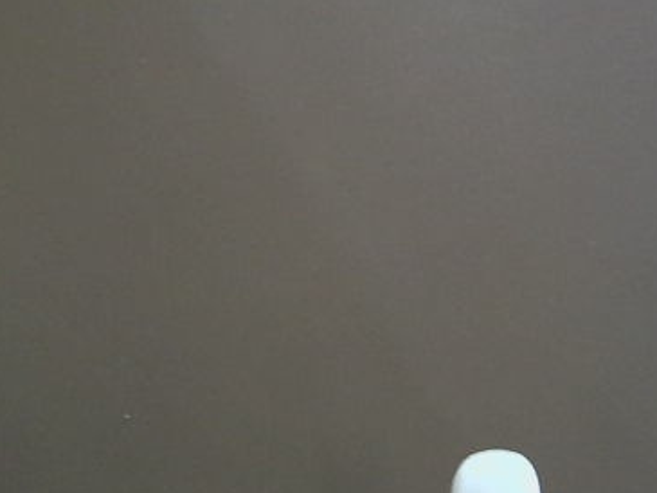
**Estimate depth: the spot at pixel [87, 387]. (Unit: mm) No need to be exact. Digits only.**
273

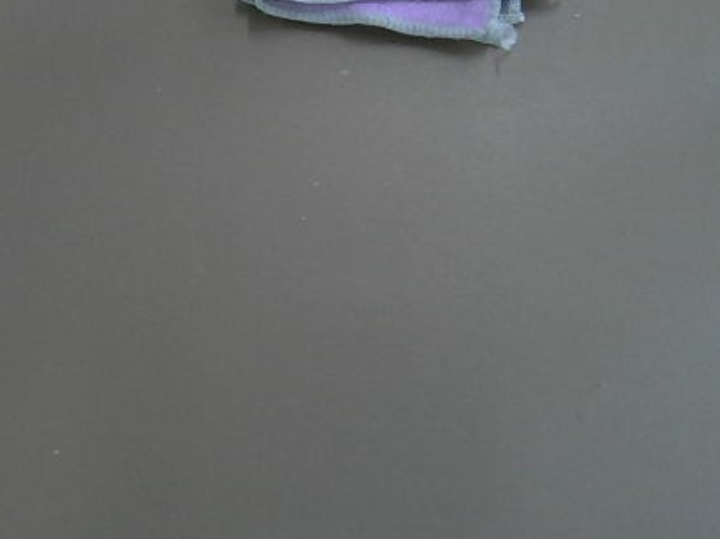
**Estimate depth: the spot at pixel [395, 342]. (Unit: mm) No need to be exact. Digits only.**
328

